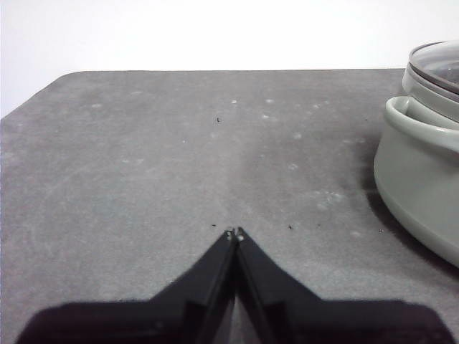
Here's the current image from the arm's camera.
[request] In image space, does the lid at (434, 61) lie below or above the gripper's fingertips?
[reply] above
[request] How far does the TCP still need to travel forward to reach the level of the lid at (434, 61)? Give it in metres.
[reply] 0.223 m
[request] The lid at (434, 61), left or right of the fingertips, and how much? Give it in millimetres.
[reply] right: 195 mm
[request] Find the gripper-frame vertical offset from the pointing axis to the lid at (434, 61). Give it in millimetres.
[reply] up: 62 mm
